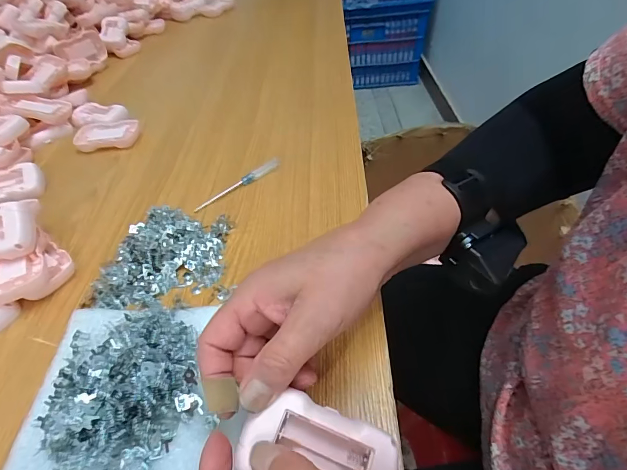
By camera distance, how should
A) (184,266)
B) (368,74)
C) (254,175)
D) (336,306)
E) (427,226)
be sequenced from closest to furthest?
(336,306) → (427,226) → (184,266) → (254,175) → (368,74)

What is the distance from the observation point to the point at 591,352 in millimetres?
237

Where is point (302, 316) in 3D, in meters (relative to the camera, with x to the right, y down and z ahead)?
(-0.007, 0.046, 0.205)

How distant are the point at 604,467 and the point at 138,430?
0.295 m

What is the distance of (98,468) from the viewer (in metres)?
0.231

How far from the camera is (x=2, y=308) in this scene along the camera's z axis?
0.322 m

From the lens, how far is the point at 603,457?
0.776 feet

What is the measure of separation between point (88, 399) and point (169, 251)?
0.488 feet

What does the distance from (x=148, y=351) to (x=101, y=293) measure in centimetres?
10.9

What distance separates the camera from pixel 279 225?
397 mm

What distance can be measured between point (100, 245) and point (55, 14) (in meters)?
0.612

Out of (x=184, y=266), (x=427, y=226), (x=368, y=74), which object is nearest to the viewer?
(x=427, y=226)

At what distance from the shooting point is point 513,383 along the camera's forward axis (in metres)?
0.316

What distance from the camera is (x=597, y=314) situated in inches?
9.58

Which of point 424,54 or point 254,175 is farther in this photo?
point 424,54

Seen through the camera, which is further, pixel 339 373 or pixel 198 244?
pixel 198 244

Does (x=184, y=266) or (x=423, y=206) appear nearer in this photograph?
(x=423, y=206)

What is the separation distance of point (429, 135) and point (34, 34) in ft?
3.076

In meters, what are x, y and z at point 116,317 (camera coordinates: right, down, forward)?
(-0.173, 0.072, 0.313)

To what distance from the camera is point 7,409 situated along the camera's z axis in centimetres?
27.6

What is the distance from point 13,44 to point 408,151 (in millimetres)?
914

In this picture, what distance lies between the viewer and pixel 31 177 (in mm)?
454

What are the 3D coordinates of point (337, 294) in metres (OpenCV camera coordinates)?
(0.013, 0.034, 0.209)
